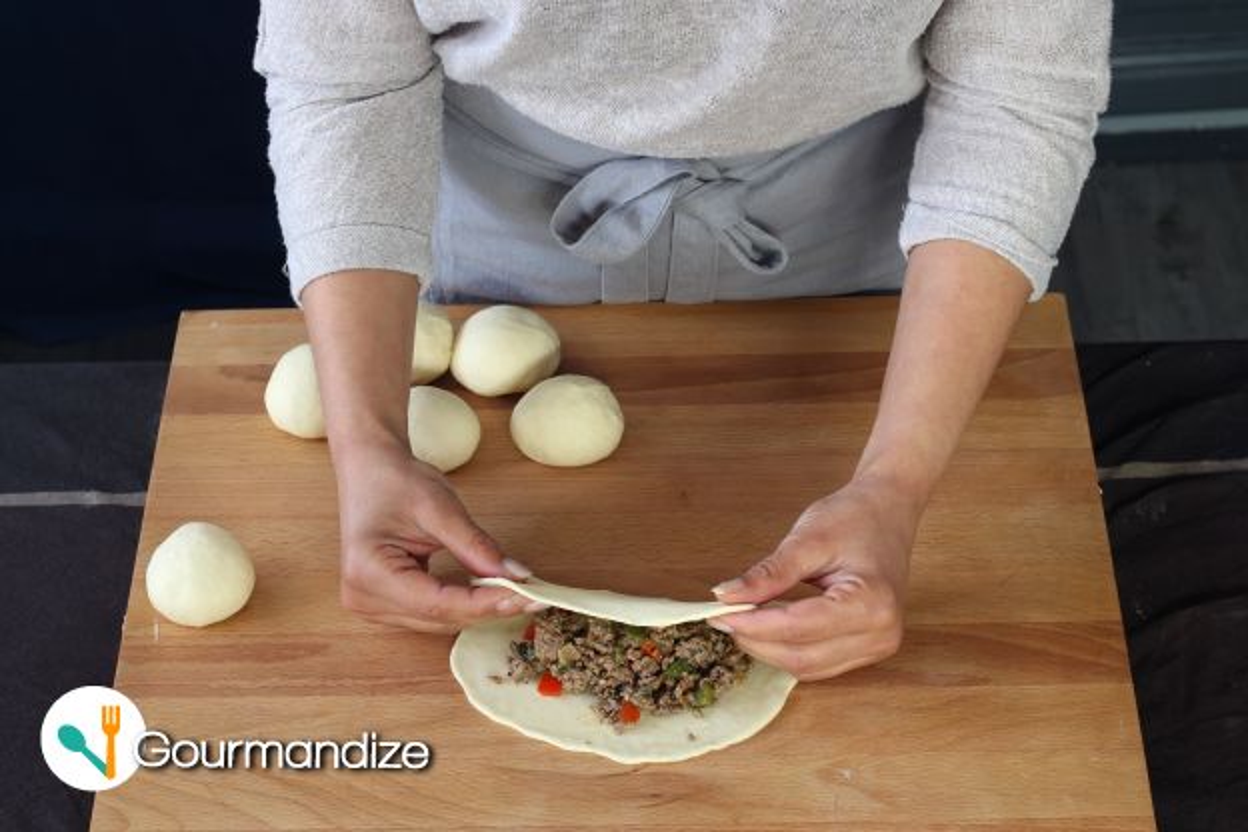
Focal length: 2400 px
larger item between the apron tie and the flattened dough circle ... the flattened dough circle
longest extent of the sleeve cuff at x=981, y=237 ... 0.1 m
